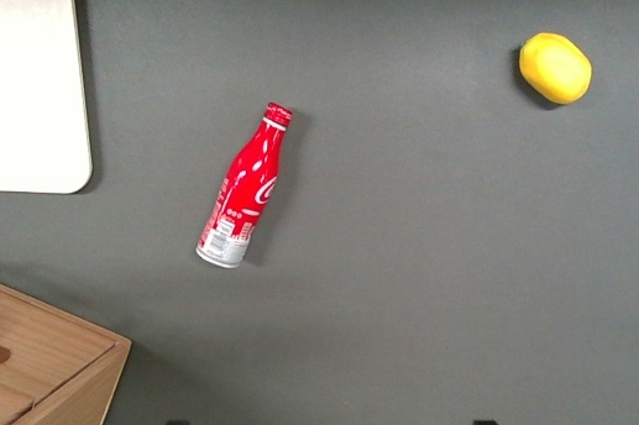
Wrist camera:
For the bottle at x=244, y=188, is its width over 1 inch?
yep
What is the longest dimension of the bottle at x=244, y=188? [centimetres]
about 18.8 centimetres
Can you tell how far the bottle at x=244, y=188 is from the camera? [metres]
about 0.508 metres
